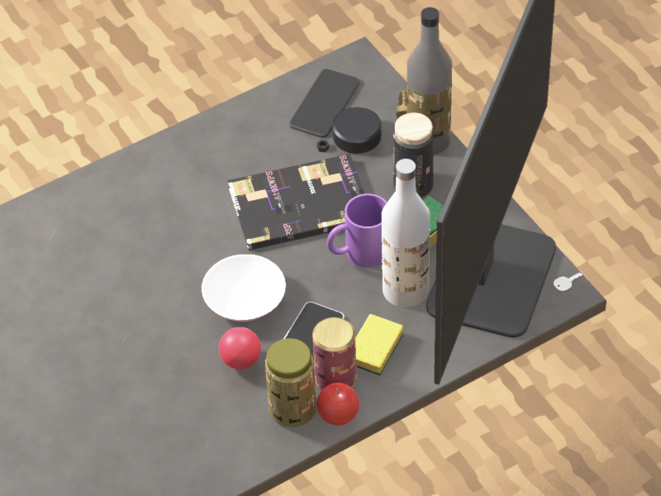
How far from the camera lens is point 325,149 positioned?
141.49 inches

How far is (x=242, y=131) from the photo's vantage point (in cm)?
363.8

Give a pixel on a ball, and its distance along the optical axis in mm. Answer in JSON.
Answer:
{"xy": [240, 348], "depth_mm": 3259}

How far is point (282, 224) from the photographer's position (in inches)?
136.89

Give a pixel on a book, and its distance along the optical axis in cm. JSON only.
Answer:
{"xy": [294, 201], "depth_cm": 350.9}

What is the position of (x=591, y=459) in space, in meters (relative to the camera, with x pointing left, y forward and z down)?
(-0.523, 4.170, 0.424)

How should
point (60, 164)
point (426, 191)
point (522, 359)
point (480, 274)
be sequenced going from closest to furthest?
1. point (480, 274)
2. point (426, 191)
3. point (522, 359)
4. point (60, 164)

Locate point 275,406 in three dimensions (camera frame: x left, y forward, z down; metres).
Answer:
(0.085, 3.198, 0.244)

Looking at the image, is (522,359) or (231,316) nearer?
(231,316)

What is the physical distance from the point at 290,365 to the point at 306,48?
1920 millimetres

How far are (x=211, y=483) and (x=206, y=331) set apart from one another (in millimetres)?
291

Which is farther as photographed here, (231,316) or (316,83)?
(316,83)

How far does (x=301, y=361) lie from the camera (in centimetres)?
313.6

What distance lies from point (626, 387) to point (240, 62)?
1.268 m

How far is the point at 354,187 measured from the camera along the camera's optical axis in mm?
3526

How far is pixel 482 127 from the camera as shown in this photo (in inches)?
117.08

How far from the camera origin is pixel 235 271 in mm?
3418

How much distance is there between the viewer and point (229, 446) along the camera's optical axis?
3.213 metres

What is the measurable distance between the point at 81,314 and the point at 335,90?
0.640m
